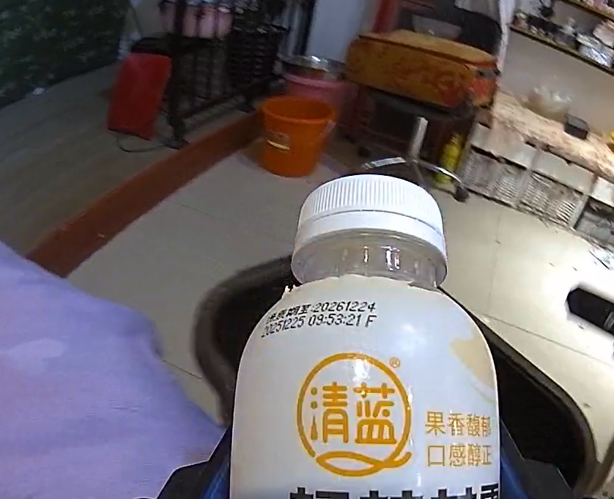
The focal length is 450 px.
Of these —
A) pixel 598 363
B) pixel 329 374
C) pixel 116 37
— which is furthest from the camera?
pixel 116 37

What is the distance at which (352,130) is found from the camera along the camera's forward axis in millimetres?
2110

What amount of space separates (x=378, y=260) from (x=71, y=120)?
205.7 centimetres

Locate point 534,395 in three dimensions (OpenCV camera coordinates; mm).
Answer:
(168, 106, 290)

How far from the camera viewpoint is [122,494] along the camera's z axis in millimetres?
162

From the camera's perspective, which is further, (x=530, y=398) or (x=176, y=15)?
(x=176, y=15)

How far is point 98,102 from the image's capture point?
1937mm

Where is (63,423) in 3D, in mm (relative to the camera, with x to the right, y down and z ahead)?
(-120, 78, 182)

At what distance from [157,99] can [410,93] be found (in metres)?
0.909

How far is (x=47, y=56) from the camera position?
2.051m

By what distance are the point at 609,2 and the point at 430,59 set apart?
0.961 meters

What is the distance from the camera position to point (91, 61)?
235.6cm

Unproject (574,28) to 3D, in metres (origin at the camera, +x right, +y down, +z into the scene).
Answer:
(1.105, -1.015, 1.538)

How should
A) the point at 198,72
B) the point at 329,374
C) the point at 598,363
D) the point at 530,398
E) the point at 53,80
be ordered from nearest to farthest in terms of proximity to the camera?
the point at 329,374
the point at 530,398
the point at 598,363
the point at 198,72
the point at 53,80

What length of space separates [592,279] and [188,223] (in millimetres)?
1498

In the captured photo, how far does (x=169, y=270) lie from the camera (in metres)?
1.250

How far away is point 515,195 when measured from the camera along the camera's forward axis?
70.76 inches

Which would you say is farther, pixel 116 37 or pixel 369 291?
pixel 116 37

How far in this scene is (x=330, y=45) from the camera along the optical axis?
2166mm

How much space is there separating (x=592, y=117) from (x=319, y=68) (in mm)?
1261

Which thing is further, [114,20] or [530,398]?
[114,20]

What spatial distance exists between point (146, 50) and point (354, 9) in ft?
3.437

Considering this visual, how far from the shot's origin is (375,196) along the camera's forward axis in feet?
0.359
